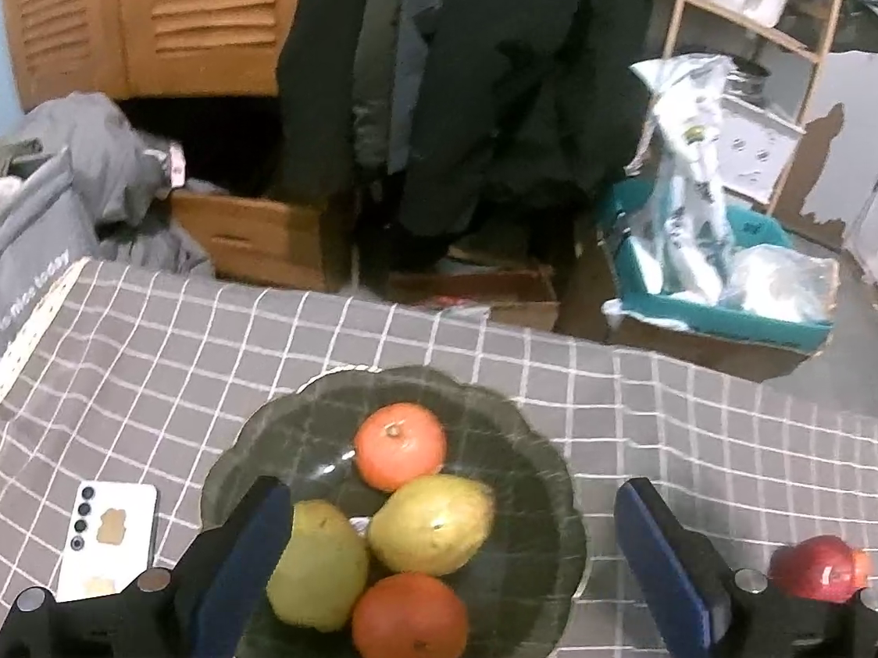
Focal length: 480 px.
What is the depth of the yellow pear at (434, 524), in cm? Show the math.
Physical size ~ 7.1 cm
Endpoints: (372, 518), (491, 530)
Size in the image = sqrt((491 - 372)**2 + (530 - 518)**2) = 120 px
Distance from the camera = focal length * physical size / size in the image = 480 * 7.1 / 120 = 28.4 cm
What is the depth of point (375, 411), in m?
0.345
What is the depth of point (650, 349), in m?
0.594
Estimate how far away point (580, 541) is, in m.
0.275
